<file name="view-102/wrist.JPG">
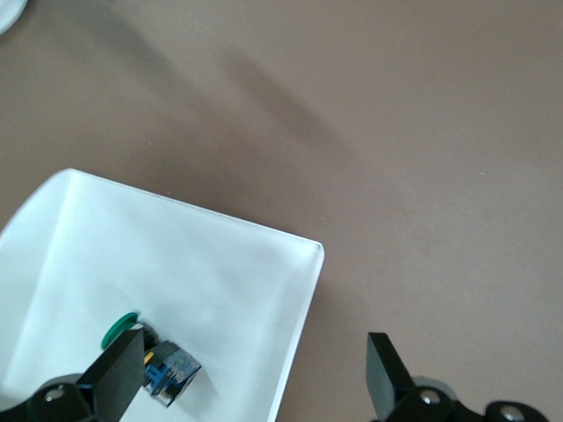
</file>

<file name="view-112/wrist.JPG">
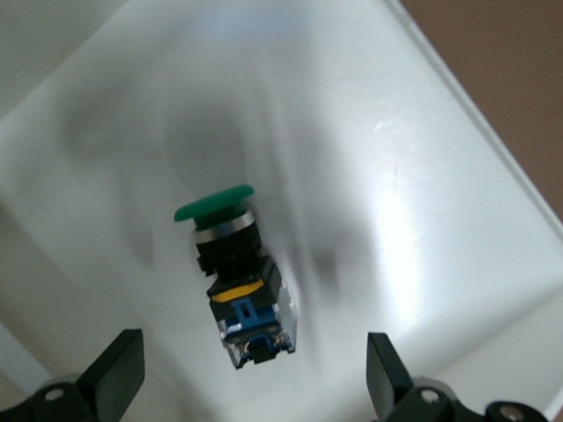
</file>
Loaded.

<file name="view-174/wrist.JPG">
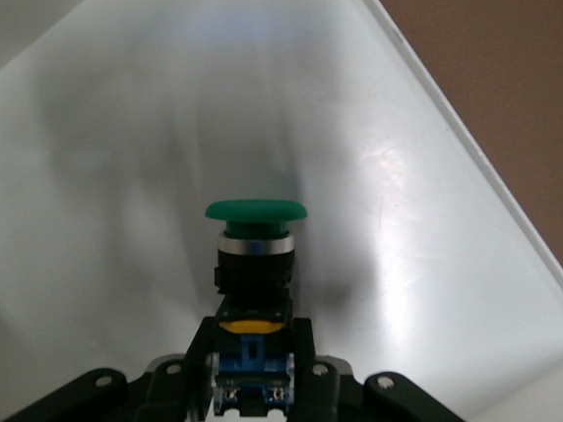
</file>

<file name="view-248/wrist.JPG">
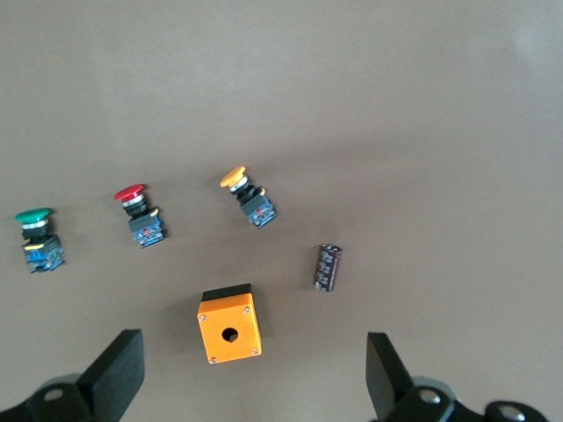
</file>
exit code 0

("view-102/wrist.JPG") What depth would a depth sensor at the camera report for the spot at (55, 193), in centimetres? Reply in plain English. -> 36 cm from the camera.
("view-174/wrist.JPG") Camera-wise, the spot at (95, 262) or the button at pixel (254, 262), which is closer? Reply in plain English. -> The button at pixel (254, 262) is nearer.
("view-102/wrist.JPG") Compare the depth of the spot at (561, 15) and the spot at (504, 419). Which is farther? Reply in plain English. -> The spot at (561, 15) sits farther back.
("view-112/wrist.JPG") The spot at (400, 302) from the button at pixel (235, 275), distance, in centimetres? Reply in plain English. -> roughly 9 cm
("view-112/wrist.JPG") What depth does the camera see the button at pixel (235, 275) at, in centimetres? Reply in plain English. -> The button at pixel (235, 275) sits about 17 cm away.
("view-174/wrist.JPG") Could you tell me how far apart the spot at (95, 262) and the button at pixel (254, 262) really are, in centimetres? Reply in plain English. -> approx 9 cm
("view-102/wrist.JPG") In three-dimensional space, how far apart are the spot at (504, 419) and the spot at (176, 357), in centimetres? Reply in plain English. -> ~28 cm
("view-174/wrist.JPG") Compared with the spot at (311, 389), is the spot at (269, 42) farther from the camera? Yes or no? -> yes
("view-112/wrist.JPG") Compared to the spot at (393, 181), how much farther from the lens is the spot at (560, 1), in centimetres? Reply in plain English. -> Close to 4 cm.
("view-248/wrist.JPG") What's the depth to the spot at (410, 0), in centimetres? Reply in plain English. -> 47 cm or so.
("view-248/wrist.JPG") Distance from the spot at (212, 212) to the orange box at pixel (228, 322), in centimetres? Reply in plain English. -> Estimated: 15 cm.
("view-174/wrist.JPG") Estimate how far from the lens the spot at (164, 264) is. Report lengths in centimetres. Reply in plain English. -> That's 17 cm.
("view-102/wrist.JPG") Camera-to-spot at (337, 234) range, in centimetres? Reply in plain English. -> The camera is 40 cm from the spot at (337, 234).
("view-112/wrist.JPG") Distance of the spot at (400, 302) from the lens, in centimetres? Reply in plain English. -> Roughly 20 cm.
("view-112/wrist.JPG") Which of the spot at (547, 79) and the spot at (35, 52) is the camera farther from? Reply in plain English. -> That would be the spot at (547, 79).
